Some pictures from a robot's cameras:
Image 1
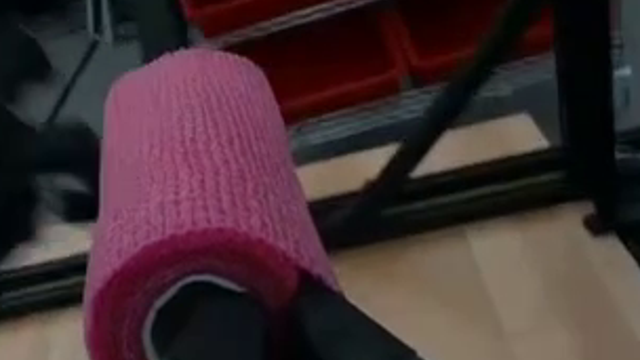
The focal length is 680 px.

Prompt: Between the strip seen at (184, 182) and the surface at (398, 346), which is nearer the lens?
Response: surface at (398, 346)

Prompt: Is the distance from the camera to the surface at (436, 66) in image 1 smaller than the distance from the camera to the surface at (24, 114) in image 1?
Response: no

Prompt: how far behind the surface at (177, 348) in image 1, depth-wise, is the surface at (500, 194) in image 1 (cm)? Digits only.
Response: 63

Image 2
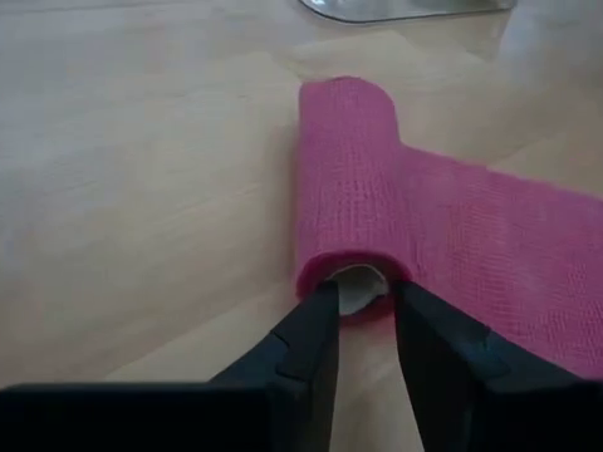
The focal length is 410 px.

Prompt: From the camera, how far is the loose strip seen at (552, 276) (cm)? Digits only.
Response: 16

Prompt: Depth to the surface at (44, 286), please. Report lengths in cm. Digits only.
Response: 12

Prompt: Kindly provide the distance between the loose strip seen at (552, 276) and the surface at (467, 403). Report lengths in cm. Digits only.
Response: 13

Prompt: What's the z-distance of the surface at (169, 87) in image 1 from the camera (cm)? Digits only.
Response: 13

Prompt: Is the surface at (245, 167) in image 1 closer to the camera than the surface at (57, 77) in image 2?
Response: yes

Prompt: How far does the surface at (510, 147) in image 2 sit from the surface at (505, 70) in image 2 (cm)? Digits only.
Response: 10

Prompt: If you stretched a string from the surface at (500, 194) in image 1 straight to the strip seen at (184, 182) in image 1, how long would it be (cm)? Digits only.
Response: 63

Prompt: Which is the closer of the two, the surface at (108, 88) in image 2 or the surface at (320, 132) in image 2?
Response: surface at (320, 132) in image 2

